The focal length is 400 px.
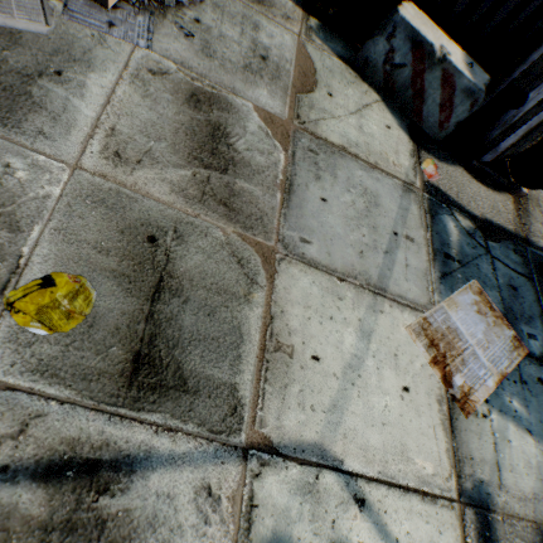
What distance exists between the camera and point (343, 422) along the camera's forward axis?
3.41m

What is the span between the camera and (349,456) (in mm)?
3279

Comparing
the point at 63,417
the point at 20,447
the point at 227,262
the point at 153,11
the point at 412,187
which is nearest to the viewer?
the point at 20,447

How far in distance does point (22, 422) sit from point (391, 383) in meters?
3.12

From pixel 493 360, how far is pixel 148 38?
532 centimetres

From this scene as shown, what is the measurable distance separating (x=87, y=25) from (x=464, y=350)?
17.5ft

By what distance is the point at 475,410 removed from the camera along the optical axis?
4279mm

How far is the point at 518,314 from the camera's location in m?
5.53

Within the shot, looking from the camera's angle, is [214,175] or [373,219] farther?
[373,219]

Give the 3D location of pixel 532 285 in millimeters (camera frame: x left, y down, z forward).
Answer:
(-3575, 234, 6060)

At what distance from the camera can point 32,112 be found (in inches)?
134

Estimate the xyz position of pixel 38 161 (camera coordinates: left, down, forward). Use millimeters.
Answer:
(1917, -890, 3198)

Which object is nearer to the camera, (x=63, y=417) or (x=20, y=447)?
(x=20, y=447)

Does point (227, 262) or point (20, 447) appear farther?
point (227, 262)

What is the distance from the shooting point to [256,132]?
15.6 ft

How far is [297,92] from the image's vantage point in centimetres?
558

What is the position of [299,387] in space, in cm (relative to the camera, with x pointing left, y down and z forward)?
(-22, 99, 337)

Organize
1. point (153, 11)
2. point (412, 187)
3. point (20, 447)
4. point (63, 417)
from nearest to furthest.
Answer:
point (20, 447), point (63, 417), point (153, 11), point (412, 187)

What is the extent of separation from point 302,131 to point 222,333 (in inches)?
120

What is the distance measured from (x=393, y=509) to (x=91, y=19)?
555 centimetres

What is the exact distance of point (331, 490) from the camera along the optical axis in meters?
3.05

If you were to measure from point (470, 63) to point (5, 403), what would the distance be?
701 cm

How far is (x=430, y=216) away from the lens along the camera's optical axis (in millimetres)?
5665
